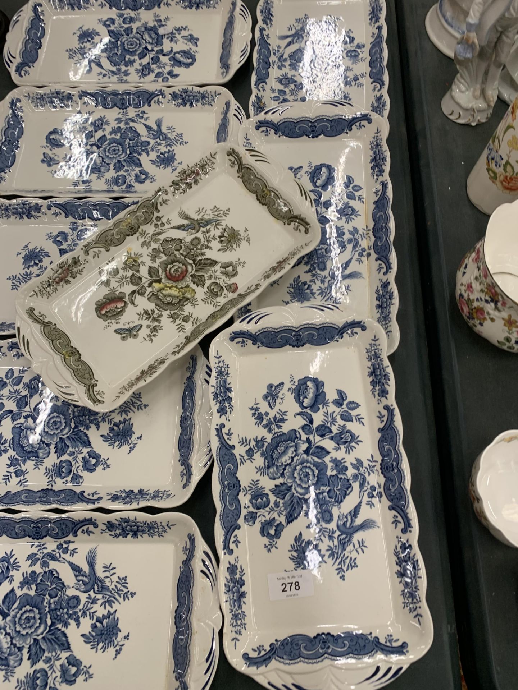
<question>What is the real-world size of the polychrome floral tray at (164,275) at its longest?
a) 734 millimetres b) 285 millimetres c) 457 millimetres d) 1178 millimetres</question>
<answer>b)</answer>
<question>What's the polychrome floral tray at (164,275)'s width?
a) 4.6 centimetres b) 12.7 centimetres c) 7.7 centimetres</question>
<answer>b)</answer>
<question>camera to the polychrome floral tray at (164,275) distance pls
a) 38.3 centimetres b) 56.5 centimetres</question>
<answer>b)</answer>
